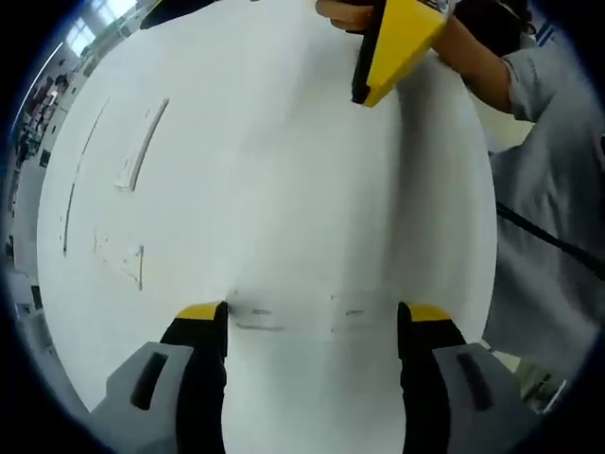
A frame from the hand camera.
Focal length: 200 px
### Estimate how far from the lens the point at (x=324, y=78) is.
approximately 15.0 centimeters

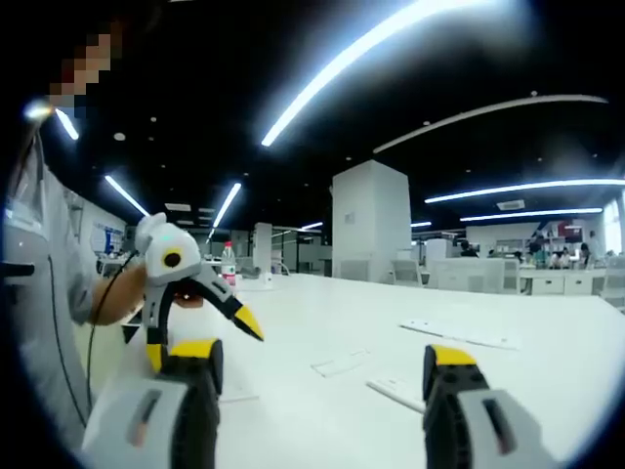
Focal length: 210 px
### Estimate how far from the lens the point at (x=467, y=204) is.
approximately 406.3 centimeters

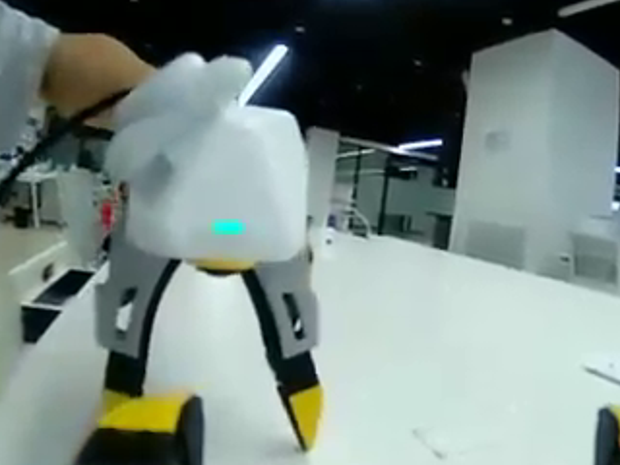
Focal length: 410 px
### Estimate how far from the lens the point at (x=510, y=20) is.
approximately 262.3 centimeters

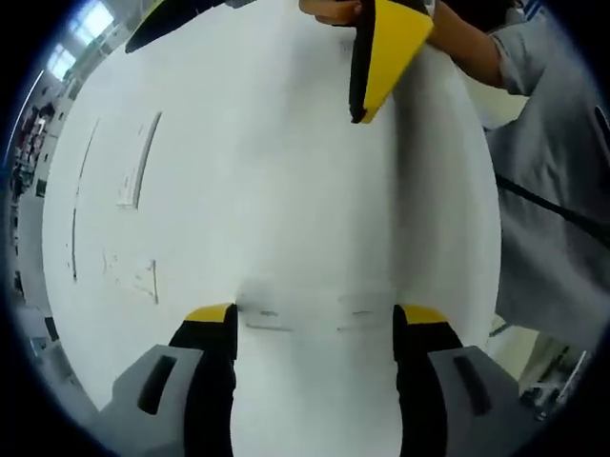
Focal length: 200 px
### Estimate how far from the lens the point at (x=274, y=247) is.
approximately 13.8 centimeters

